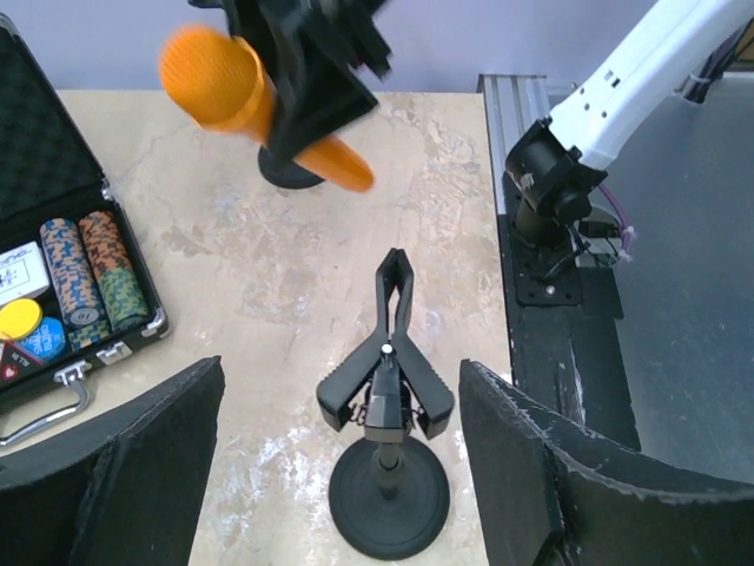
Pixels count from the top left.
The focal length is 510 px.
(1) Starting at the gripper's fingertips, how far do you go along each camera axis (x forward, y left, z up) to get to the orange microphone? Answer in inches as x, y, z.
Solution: (3.9, 2.6, 4.9)
